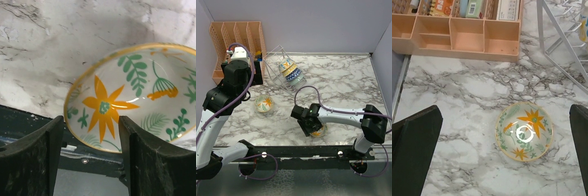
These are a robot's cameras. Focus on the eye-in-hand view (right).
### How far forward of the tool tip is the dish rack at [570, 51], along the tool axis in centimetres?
approx. 25.4 cm

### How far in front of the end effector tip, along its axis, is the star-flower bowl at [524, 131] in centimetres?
approx. 15.4 cm

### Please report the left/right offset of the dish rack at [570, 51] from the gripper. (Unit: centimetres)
right: 12.1 cm

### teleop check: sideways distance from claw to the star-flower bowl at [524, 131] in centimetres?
right: 2.8 cm

